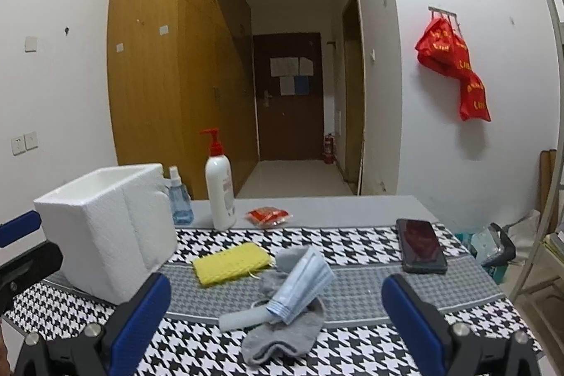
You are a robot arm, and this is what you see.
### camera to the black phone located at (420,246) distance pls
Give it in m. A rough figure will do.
0.38

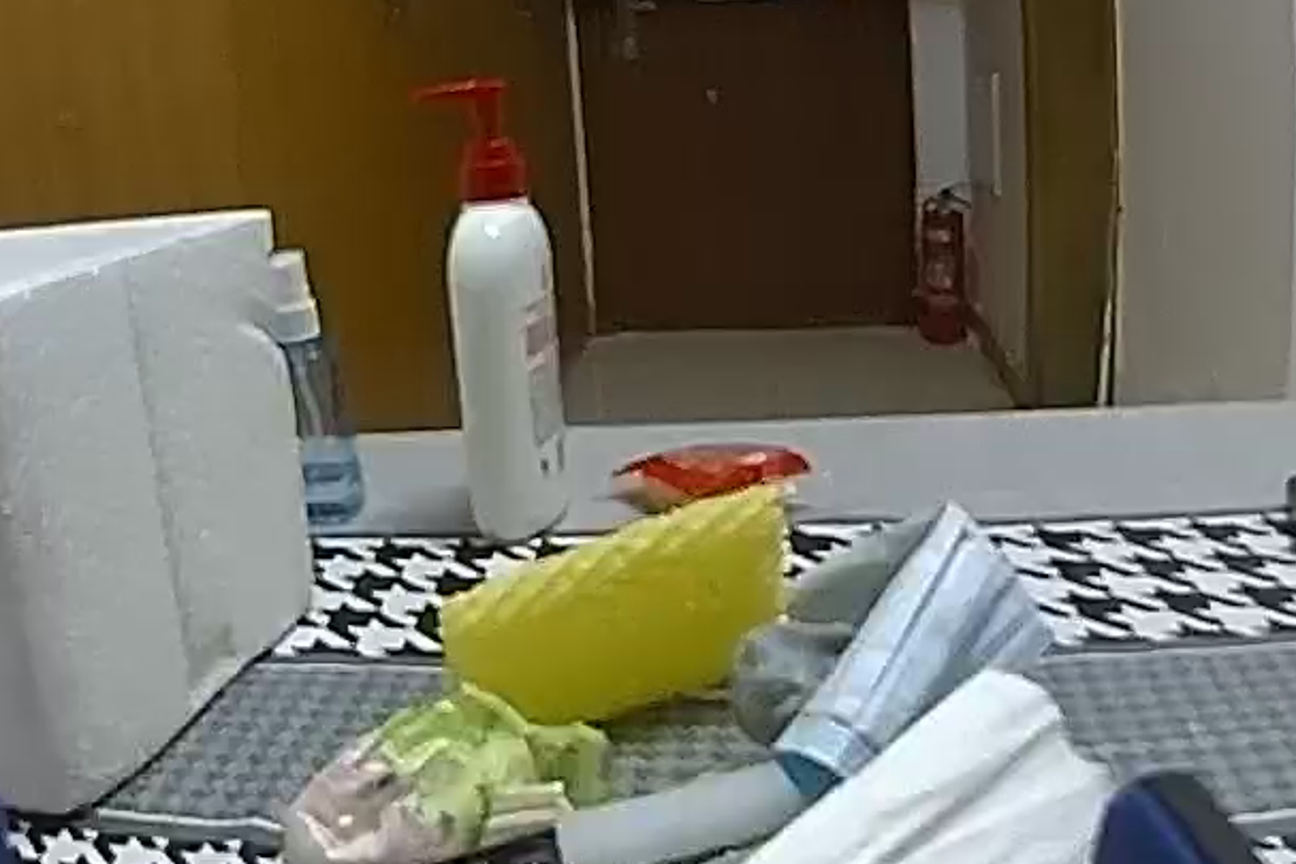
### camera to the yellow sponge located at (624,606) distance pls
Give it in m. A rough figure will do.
0.38

